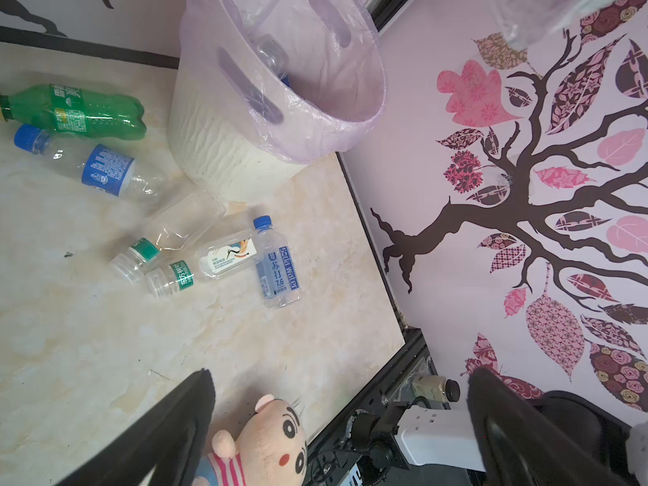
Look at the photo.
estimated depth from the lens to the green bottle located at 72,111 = 364 mm
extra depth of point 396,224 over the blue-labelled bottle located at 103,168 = 373 mm
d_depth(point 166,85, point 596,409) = 217 mm
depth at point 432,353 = 766 mm
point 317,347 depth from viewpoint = 565 mm
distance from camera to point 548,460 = 62 mm
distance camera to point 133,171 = 391 mm
